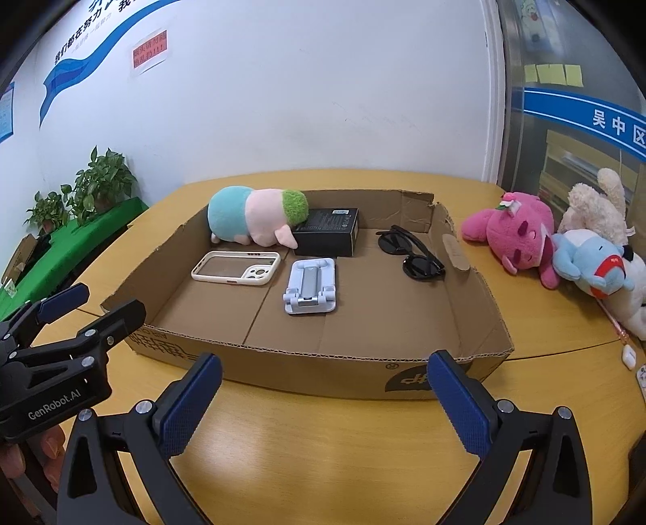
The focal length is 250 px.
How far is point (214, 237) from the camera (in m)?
0.432
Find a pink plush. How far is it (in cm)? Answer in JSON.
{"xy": [517, 232], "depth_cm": 31.1}
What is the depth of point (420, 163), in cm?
79.5
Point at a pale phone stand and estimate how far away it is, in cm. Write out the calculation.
Pixel: (310, 292)
Opposite edges: (287, 287), (335, 285)
Apparent span = sqrt((335 - 287)^2 + (287 - 285)^2) = 48 px
Physical span: about 6.4 cm
Distance from the camera = focal length * physical span / apparent span = 250 * 6.4 / 48 = 33.3 cm
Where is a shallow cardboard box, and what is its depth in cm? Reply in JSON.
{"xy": [368, 349], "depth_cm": 26.5}
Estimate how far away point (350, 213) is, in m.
0.425
